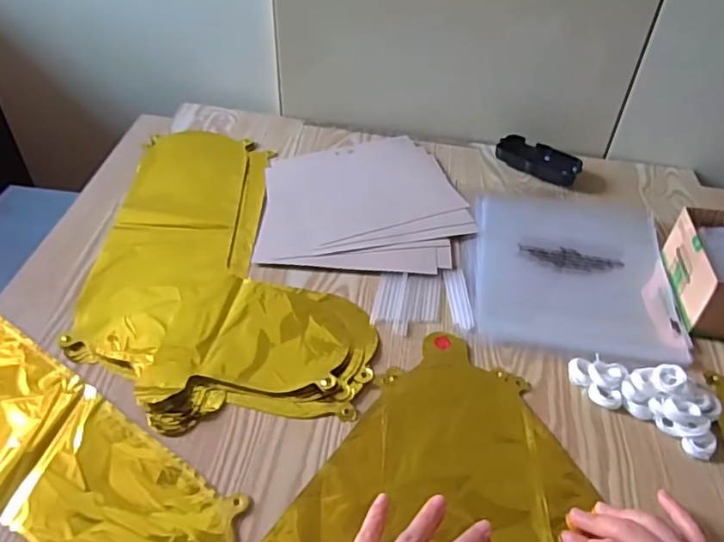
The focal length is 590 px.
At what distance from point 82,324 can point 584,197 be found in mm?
590

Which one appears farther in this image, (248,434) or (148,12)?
(148,12)

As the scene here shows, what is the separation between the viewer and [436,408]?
0.496 m

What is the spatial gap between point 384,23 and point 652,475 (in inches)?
23.42

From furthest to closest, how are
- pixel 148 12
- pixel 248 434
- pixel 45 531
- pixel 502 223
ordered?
pixel 148 12 > pixel 502 223 > pixel 248 434 > pixel 45 531

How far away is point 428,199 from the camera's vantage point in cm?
71.1

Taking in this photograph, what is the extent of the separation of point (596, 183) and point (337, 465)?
51.9 centimetres

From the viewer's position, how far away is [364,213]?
27.00 inches

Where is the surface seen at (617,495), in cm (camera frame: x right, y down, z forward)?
(19.9, 17.5, 44.4)

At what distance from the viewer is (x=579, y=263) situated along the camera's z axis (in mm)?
636

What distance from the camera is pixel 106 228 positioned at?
64.7 cm

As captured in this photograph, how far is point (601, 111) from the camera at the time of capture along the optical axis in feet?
2.539

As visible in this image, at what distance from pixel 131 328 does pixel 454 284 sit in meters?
0.313

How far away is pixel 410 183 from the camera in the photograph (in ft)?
2.407

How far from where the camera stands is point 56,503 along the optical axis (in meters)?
0.428

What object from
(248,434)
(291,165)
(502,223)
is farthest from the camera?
(291,165)

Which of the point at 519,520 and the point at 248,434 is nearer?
the point at 519,520

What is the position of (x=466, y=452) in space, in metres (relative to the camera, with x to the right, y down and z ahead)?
(0.085, 0.146, 0.467)

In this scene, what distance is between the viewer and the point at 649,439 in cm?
48.2

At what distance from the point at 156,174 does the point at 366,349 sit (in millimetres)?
359

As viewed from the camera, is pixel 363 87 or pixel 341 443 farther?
pixel 363 87

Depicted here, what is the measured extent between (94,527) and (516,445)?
316 mm

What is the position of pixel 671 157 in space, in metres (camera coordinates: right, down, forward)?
(0.598, -0.220, 1.096)
